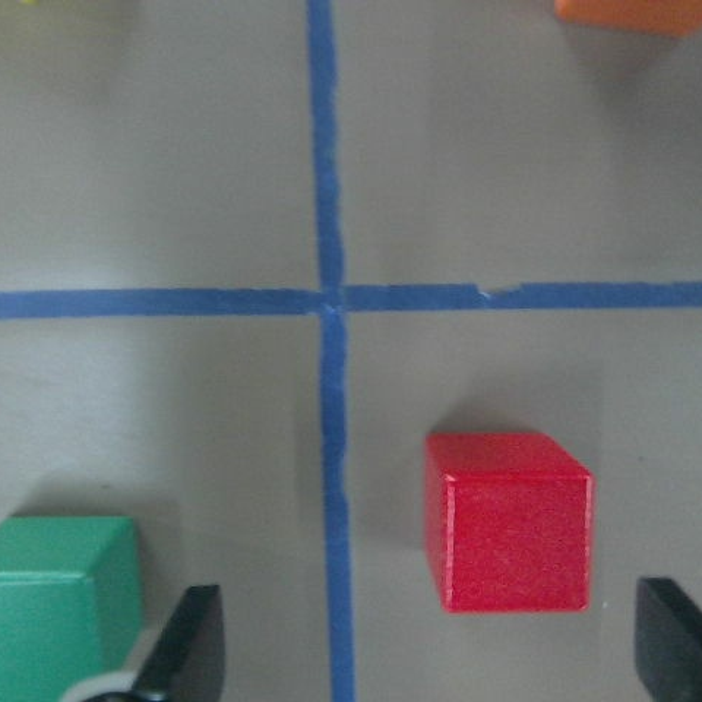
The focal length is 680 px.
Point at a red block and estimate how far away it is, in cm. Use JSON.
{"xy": [508, 497], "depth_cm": 21.8}
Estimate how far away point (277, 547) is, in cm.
26.6
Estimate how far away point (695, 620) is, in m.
0.123
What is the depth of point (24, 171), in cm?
23.8
